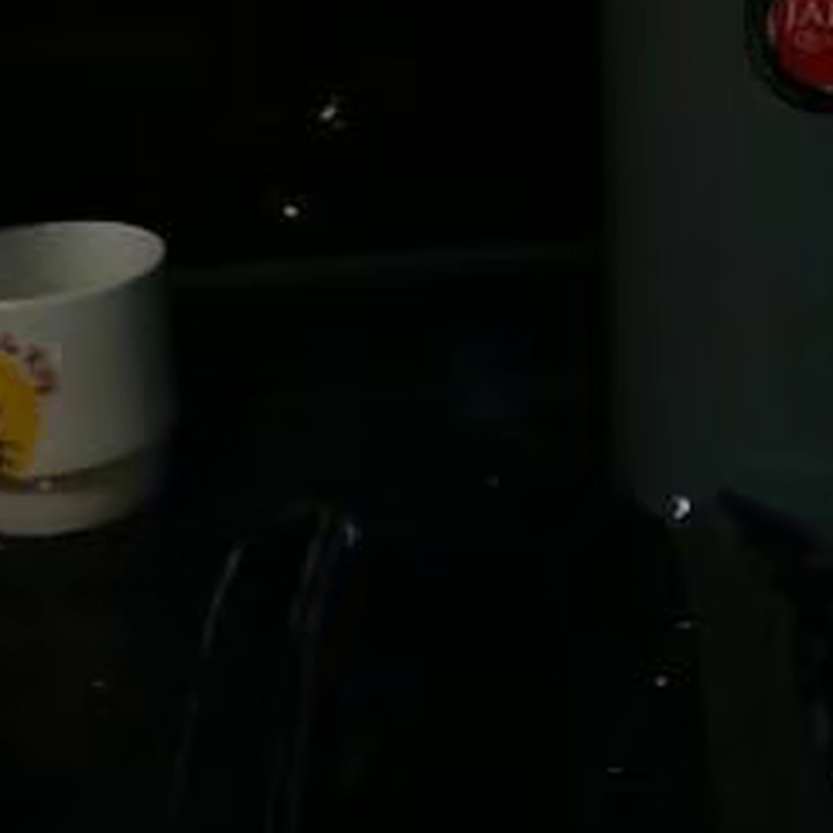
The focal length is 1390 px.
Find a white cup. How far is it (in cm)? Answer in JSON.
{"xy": [32, 326], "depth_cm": 40.8}
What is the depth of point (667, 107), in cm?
38.0
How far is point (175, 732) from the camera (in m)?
0.079
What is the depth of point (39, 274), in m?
0.469
